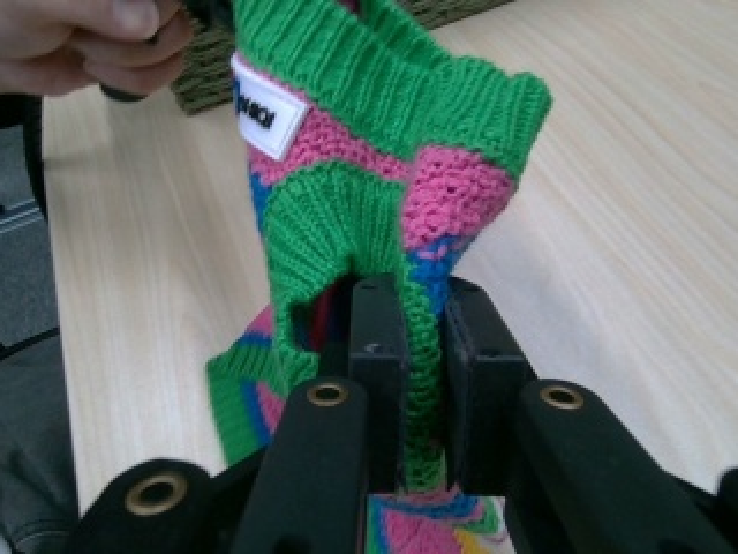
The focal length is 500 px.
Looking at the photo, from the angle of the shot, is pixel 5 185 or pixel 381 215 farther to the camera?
pixel 5 185

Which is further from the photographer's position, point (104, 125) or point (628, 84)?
point (104, 125)

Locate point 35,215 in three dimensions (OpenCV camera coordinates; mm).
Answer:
(-834, -153, 1233)

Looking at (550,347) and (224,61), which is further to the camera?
(224,61)

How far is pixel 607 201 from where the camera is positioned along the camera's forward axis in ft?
0.912

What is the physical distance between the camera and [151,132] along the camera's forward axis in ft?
1.176

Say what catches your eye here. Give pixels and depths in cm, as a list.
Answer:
- white label (268, 107): 11.2 cm
- knit (383, 148): 11.1 cm

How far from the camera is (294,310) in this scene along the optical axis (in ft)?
0.369

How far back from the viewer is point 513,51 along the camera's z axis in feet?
1.163

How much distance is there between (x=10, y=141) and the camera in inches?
56.71

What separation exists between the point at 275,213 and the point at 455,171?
4.3 cm

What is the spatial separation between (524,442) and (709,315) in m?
0.221

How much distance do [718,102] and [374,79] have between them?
0.293 meters

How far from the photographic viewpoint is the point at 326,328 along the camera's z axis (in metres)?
0.118

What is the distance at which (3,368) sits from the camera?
1.237 ft

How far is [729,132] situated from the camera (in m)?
0.292

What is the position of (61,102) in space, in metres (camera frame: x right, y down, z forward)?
(-0.243, -0.137, 0.389)

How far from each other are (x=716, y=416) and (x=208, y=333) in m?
0.242
